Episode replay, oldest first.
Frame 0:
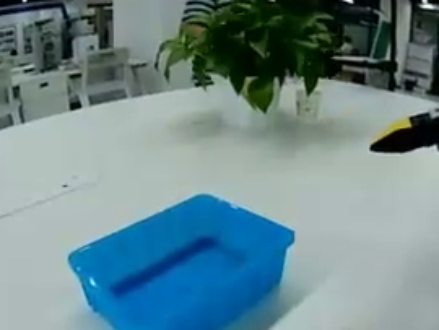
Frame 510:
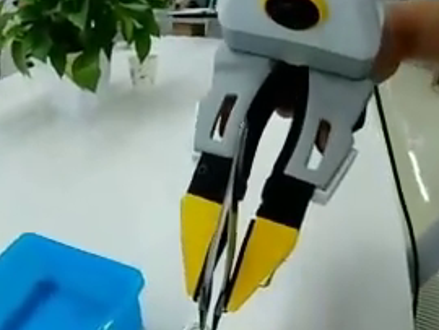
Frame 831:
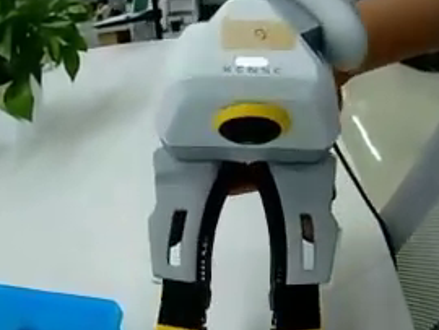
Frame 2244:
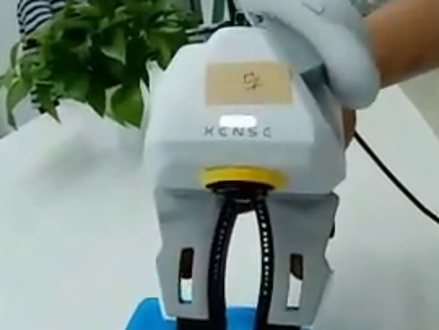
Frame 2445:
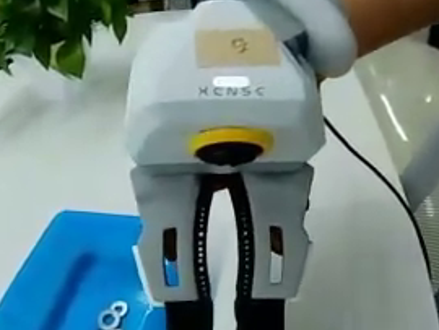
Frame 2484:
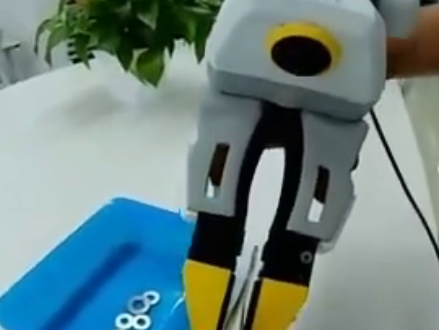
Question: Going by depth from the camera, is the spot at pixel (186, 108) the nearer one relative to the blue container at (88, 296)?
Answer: No

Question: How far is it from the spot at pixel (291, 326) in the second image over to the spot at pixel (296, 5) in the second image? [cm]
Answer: 22.8

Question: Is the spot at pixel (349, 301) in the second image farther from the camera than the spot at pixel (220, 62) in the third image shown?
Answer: Yes

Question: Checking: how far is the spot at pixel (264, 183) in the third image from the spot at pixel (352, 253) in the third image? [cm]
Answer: 18.7

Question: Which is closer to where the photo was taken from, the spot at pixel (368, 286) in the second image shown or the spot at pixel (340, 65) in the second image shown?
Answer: spot at pixel (340, 65) in the second image shown

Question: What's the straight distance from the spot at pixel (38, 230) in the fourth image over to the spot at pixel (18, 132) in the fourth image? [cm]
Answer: 69.8

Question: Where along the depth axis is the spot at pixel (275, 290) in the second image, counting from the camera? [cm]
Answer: 28.2

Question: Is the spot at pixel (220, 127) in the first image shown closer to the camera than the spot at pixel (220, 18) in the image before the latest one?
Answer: No

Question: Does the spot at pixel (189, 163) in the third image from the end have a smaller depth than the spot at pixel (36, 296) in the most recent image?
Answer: Yes

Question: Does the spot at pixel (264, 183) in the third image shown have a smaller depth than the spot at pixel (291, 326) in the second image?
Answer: Yes

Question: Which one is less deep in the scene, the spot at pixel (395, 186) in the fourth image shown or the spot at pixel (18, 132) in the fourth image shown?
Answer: spot at pixel (395, 186) in the fourth image shown

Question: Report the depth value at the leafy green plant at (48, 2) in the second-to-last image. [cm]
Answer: 47.9

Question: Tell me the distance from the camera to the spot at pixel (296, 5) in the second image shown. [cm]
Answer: 12.5

